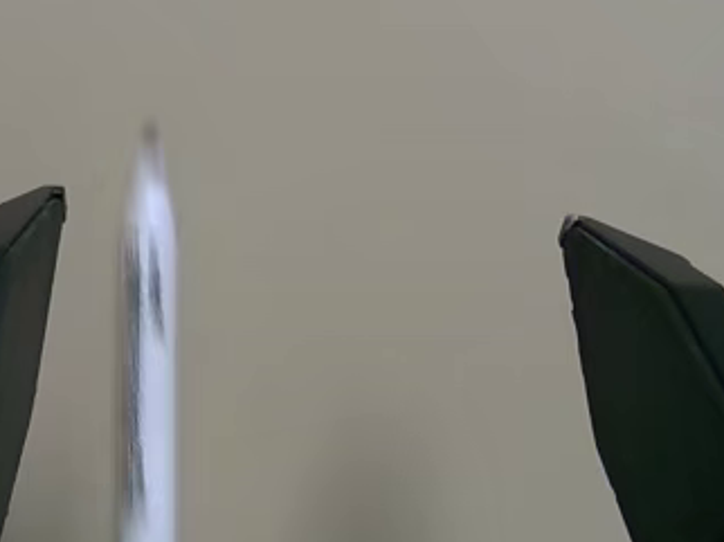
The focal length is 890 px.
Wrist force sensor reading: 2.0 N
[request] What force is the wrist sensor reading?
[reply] 2.0 N
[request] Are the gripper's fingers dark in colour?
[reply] Yes, both fingers are dark.
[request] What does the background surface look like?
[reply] A plain greyish-beige surface
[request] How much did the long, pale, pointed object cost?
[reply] Can't tell from the photo
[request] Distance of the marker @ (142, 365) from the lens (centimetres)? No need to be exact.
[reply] about 23 centimeters
